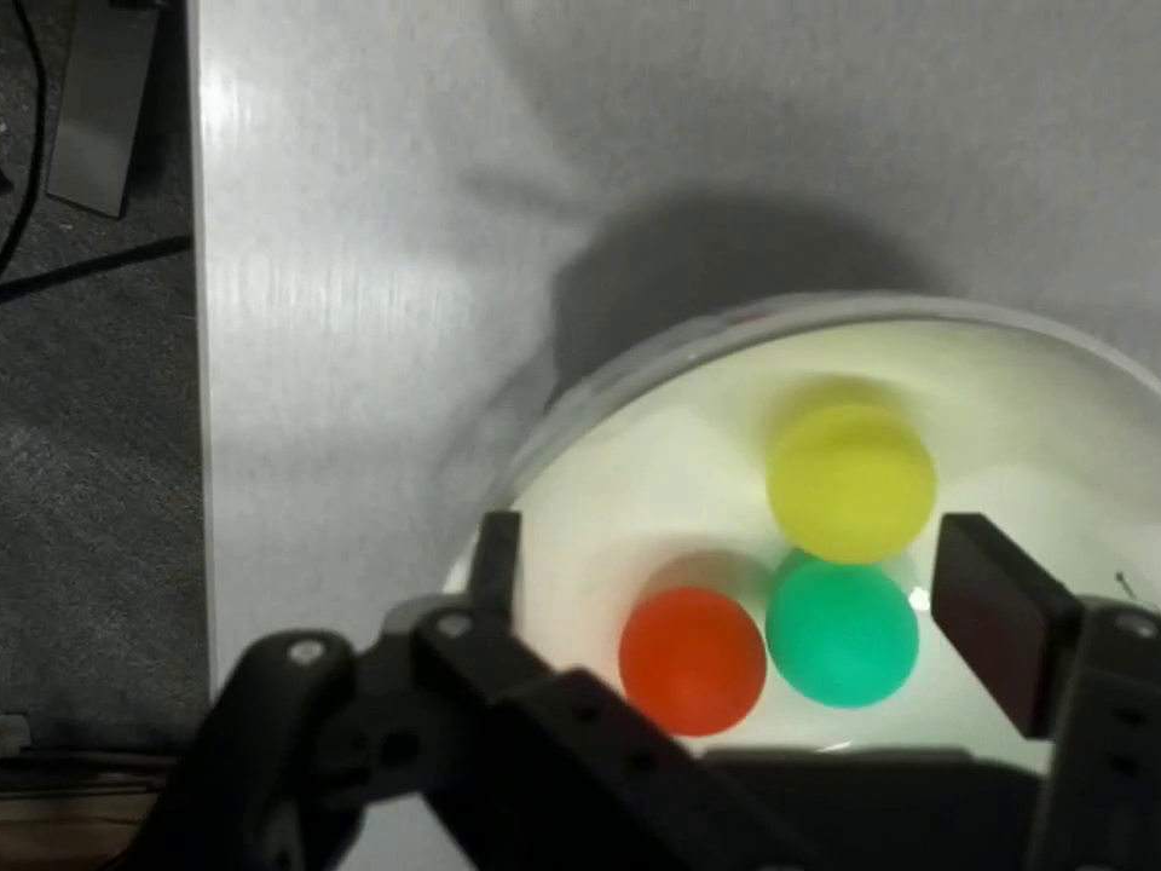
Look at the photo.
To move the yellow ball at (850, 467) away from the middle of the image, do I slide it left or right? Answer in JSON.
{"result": "right"}
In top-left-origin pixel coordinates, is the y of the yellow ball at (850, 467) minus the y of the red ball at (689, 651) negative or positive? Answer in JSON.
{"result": "negative"}
